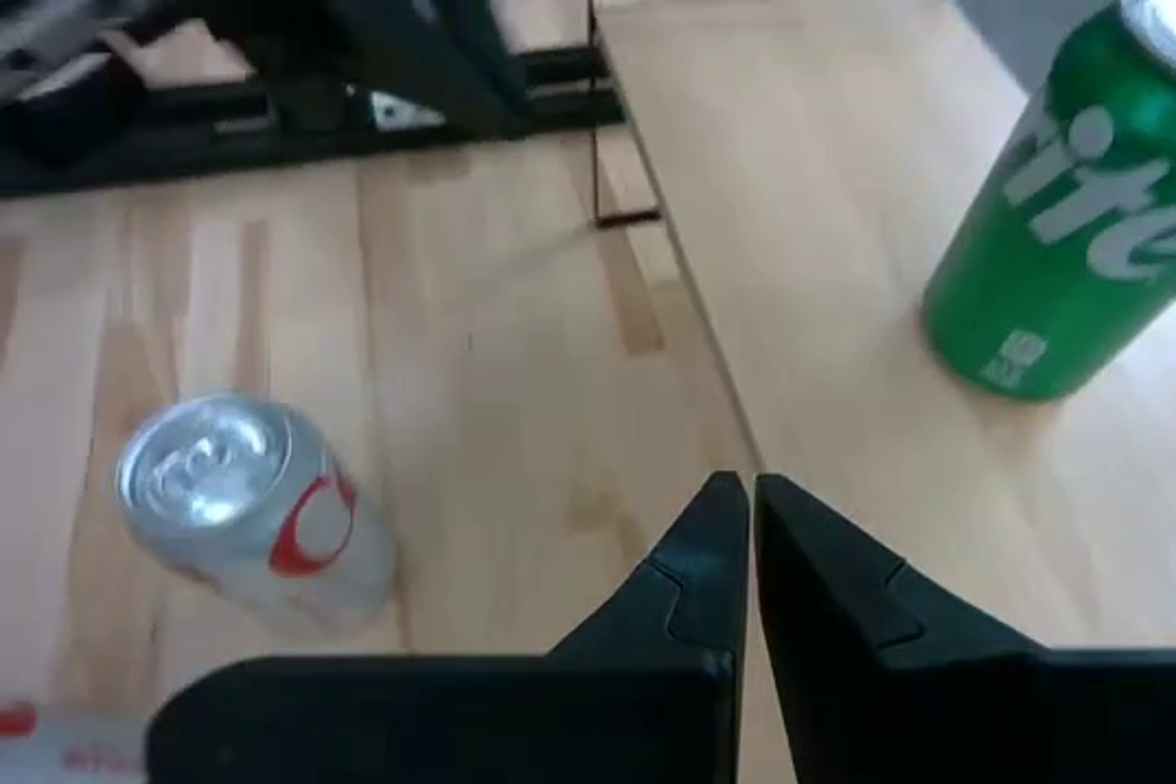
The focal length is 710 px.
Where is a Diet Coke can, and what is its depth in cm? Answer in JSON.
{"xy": [250, 515], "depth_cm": 23.1}
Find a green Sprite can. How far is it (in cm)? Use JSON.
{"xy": [1170, 134], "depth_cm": 15.8}
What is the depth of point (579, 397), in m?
0.401
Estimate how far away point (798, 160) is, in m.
0.305
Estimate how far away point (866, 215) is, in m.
0.292
